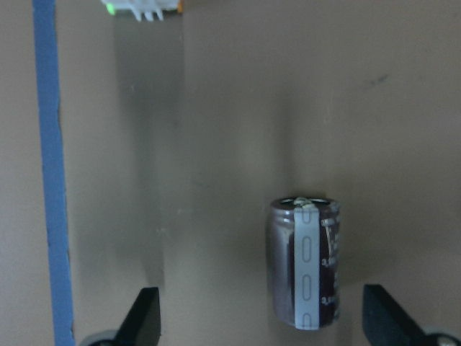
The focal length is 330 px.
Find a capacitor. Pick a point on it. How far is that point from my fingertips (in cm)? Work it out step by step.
Where the fingertips would meet: at (258, 293), depth ≈ 16.0 cm
Capacitor: at (303, 223), depth ≈ 14.0 cm
Forward = object depth - fingertip depth = 14.0 - 16.0 = -2.0 cm
Right of the fingertips ≈ 1.8 cm
Down from the fingertips ≈ -3.7 cm
Total distance = sqrt(forward^2 + right^2 + down^2) = sqrt((-2.0)^2 + 1.8^2 + (-3.7)^2) = 4.6 cm
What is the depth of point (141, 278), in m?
0.163
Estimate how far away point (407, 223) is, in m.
0.167
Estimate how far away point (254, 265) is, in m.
0.165
